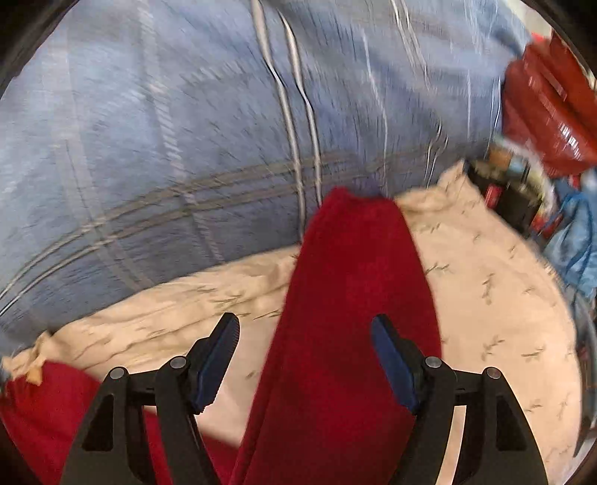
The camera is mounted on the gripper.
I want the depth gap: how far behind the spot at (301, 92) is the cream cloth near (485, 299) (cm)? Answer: 3.4 centimetres.
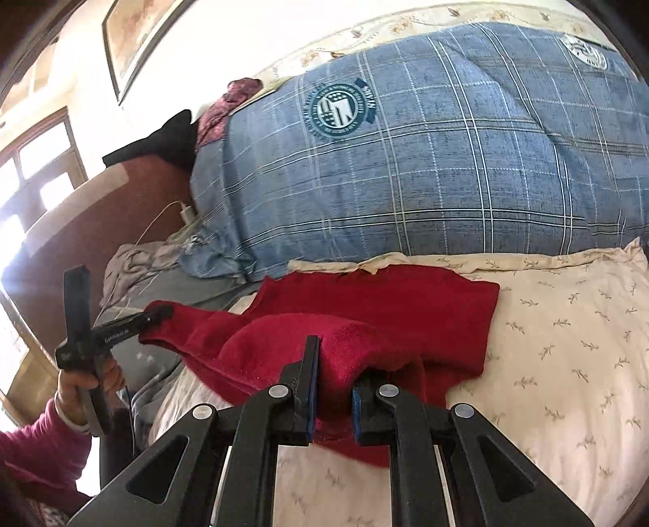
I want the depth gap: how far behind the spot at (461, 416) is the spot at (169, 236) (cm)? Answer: 62.4 centimetres.
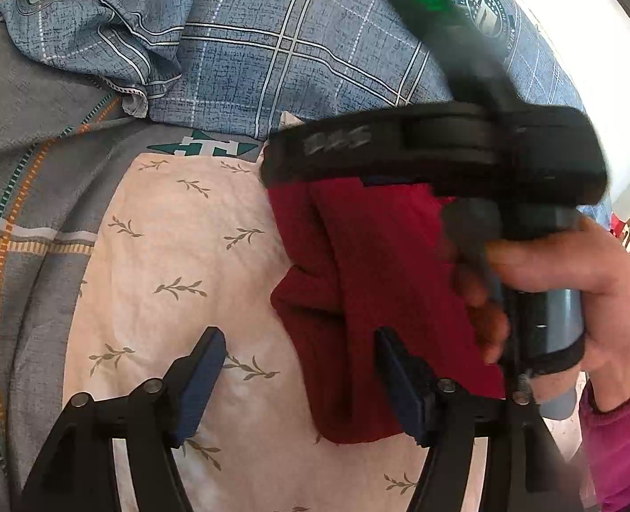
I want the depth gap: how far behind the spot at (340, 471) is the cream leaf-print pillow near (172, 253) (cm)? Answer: 3.5 centimetres.
